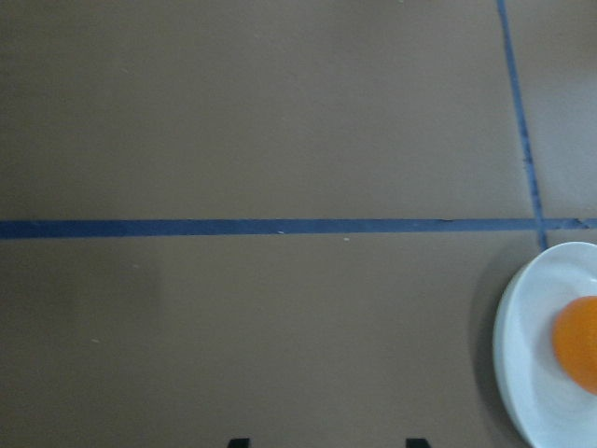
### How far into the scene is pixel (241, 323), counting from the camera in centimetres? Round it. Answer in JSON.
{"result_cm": 27}

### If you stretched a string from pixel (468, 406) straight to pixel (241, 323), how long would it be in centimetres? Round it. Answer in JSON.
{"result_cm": 18}

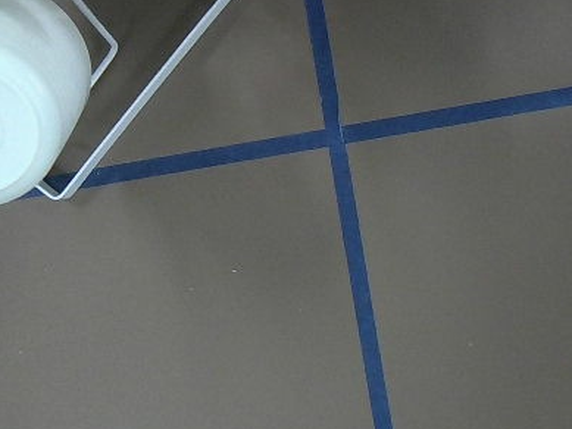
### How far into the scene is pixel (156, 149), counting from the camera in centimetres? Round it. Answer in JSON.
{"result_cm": 37}

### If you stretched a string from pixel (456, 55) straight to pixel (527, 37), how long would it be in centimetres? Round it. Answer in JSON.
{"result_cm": 4}

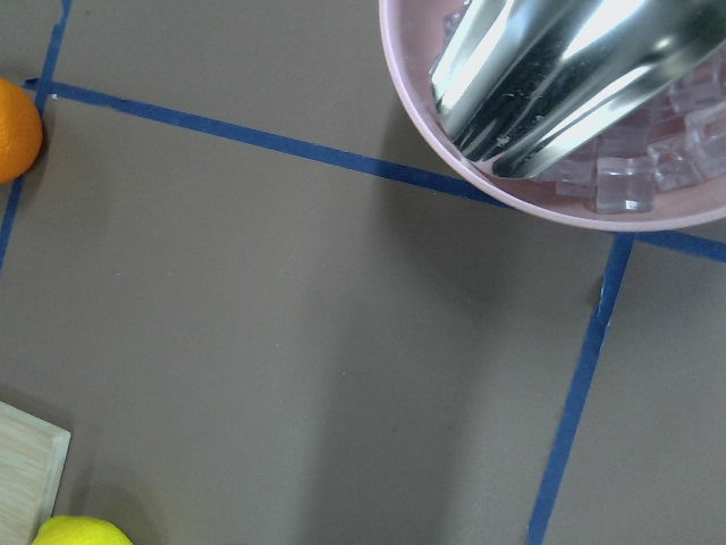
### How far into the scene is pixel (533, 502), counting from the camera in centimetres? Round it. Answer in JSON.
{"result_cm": 30}

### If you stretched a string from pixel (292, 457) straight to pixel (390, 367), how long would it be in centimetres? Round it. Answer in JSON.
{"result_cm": 9}

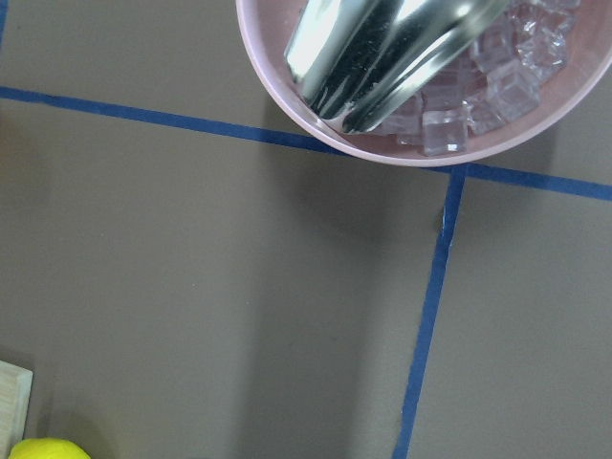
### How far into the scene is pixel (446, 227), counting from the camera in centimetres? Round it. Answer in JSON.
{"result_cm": 31}

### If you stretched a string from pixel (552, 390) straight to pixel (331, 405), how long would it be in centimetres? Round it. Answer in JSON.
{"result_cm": 15}

